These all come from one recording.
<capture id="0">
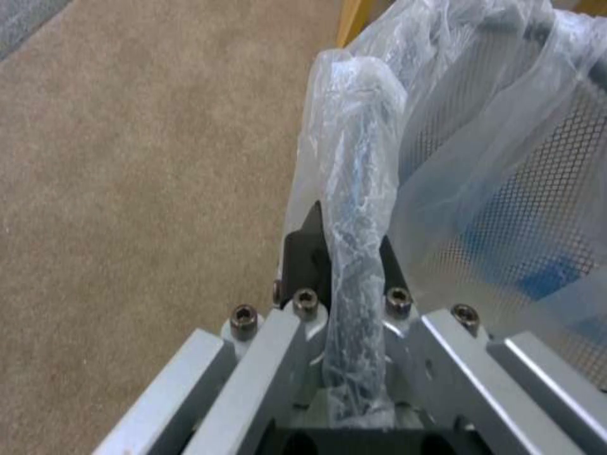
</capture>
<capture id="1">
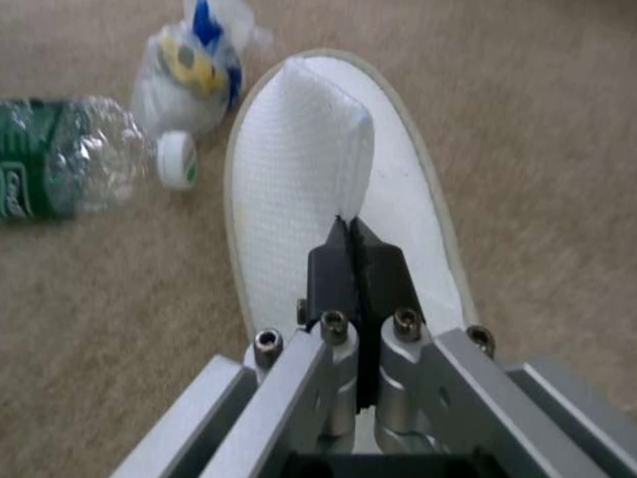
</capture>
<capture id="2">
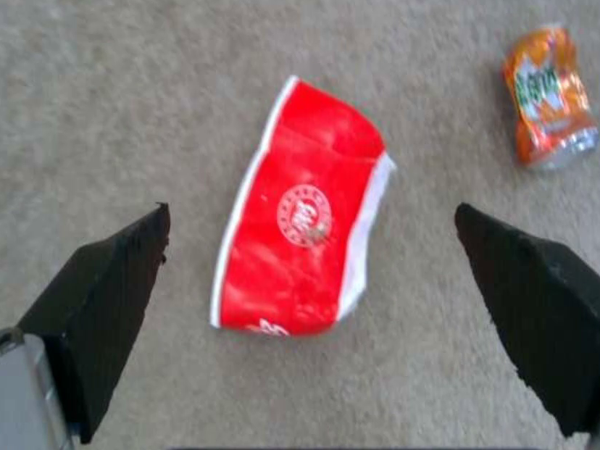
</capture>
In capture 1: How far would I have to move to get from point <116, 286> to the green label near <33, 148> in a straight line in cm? 11.0
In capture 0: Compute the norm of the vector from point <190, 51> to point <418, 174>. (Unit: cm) 63.8
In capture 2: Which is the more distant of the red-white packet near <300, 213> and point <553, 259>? red-white packet near <300, 213>
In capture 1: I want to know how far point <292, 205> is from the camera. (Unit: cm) 15.8
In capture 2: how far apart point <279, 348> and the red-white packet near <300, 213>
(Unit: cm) 8.2
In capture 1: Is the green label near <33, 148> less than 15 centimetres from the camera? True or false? False.
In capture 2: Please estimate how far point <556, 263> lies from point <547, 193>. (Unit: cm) 33.9
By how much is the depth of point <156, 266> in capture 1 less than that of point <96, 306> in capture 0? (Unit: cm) 16.6
